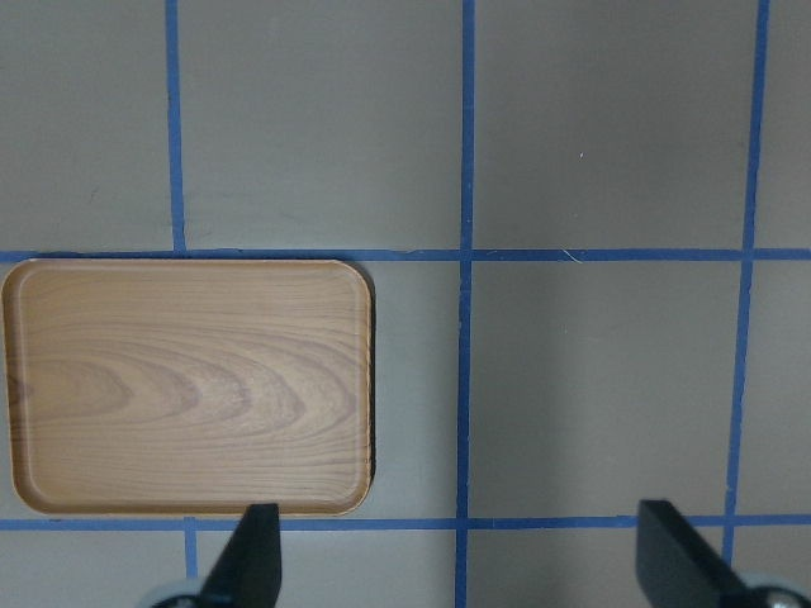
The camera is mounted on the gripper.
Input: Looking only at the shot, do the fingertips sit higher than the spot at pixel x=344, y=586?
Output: yes
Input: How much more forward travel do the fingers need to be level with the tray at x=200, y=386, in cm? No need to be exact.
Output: 34
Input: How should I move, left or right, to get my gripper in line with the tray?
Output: left
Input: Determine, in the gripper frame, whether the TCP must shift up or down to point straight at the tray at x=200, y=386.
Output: down
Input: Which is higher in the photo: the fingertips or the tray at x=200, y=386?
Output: the tray at x=200, y=386
